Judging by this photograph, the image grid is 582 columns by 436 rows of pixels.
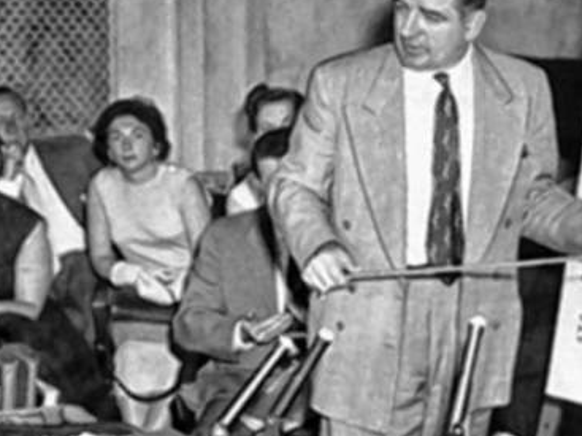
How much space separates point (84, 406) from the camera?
589 cm

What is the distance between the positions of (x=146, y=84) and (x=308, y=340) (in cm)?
387

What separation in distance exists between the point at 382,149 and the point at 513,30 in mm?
5092

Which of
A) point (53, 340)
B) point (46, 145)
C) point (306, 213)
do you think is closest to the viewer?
point (306, 213)

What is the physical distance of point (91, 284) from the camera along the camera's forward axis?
6.71 metres

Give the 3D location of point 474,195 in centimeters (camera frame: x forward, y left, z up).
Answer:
(434, -45, 5)

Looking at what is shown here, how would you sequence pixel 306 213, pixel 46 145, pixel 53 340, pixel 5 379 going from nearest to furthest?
pixel 306 213
pixel 5 379
pixel 53 340
pixel 46 145

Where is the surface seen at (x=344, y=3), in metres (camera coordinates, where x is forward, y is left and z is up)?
(8.72, -0.27, 1.05)

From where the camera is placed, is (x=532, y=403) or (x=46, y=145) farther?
(x=46, y=145)

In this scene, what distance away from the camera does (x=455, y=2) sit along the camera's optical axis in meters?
4.20

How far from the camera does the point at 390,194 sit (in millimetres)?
4312

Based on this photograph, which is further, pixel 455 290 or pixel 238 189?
pixel 238 189

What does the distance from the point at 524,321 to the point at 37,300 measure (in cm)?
176

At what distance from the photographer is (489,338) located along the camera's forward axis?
4398 millimetres

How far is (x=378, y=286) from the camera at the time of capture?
4.30m

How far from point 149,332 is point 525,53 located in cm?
384

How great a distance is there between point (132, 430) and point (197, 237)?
2.82 metres

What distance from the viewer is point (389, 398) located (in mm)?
4300

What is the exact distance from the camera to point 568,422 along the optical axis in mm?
5903

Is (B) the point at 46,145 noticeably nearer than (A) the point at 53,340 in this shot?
No

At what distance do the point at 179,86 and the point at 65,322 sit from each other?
2403 mm

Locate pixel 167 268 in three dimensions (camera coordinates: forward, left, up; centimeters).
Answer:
(649, 45, -19)

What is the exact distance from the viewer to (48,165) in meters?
7.62
